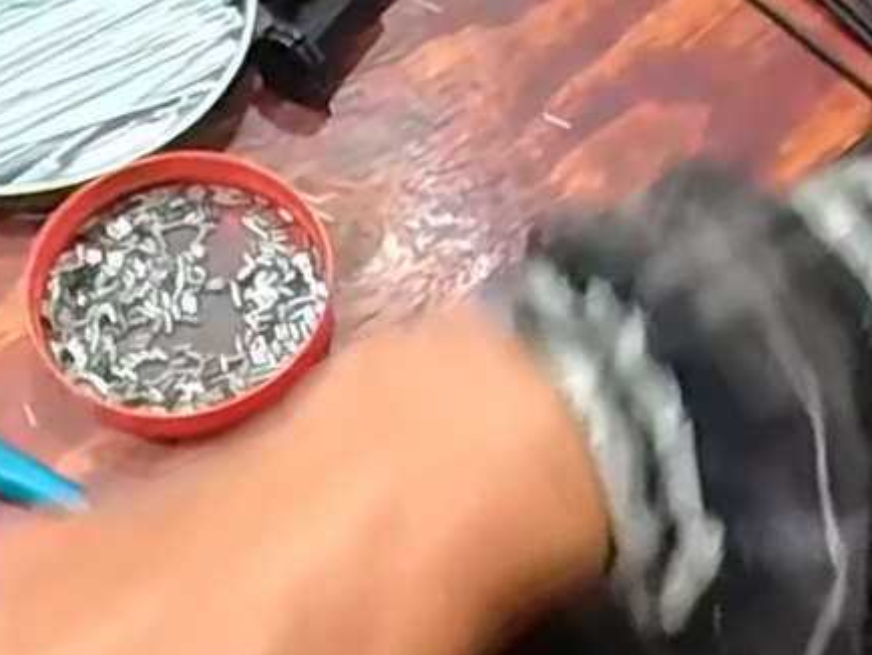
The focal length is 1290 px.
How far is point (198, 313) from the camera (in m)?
0.351
